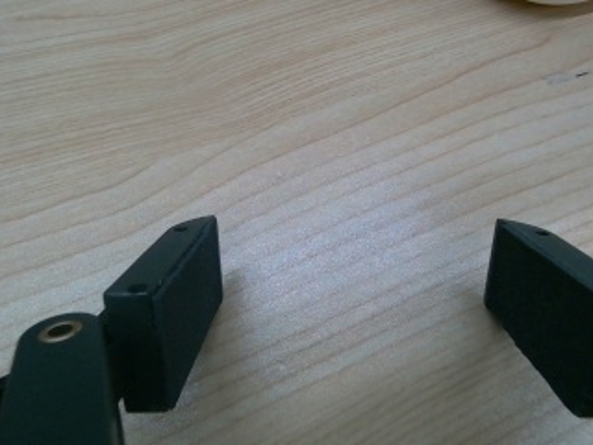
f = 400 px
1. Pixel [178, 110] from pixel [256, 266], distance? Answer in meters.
0.065 m
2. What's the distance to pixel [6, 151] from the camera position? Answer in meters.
0.133 m
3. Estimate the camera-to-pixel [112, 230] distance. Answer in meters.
0.118 m
